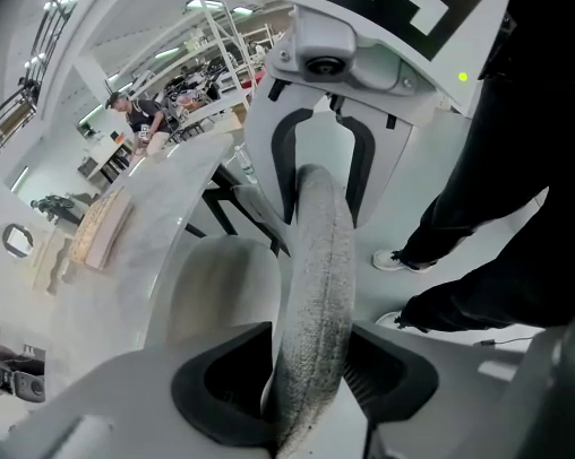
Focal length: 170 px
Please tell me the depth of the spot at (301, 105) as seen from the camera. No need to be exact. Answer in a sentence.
That's 9cm.
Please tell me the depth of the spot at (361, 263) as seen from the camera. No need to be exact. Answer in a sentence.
That's 88cm.
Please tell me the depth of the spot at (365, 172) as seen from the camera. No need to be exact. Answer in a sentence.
That's 11cm.
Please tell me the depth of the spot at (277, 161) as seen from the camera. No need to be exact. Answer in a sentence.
That's 12cm.
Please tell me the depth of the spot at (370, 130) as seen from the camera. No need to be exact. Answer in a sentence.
That's 9cm.
